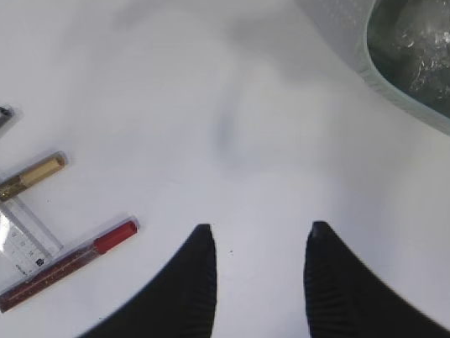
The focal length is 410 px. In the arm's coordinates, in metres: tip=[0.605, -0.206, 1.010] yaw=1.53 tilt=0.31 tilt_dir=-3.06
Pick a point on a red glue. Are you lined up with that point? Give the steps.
Red glue: pixel (68, 256)
Going straight down, the gripper lands at: (262, 147)
Offset right in the picture ~ -0.158 m
Offset up in the picture ~ -0.088 m
Picture right, in the arm's axes = (cos(yaw), sin(yaw)) = (cos(1.53), sin(1.53)) = (0.041, 0.999)
Picture up, in the arm's axes = (-sin(yaw), cos(yaw)) = (-0.999, 0.041)
Move = offset right * picture right + offset up * picture up = -0.158 * (0.041, 0.999) + (-0.088) * (-0.999, 0.041) = (0.081, -0.161) m
New position = tip + move = (0.605, -0.206) + (0.081, -0.161) = (0.686, -0.367) m
Distance to move = sqrt(0.081**2 + (-0.161)**2) = 0.180 m
Lined up (within 0.02 m)? 0.180 >= 0.02, so no
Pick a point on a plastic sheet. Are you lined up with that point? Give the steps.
Plastic sheet: pixel (432, 29)
Going straight down, the gripper lands at: (262, 147)
Offset right in the picture ~ 0.120 m
Offset up in the picture ~ 0.088 m
Picture right, in the arm's axes = (cos(yaw), sin(yaw)) = (cos(1.53), sin(1.53)) = (0.041, 0.999)
Picture up, in the arm's axes = (-sin(yaw), cos(yaw)) = (-0.999, 0.041)
Move = offset right * picture right + offset up * picture up = 0.120 * (0.041, 0.999) + 0.088 * (-0.999, 0.041) = (-0.083, 0.123) m
New position = tip + move = (0.605, -0.206) + (-0.083, 0.123) = (0.522, -0.083) m
Distance to move = sqrt((-0.083)**2 + 0.123**2) = 0.148 m
Lined up (within 0.02 m)? 0.148 >= 0.02, so no
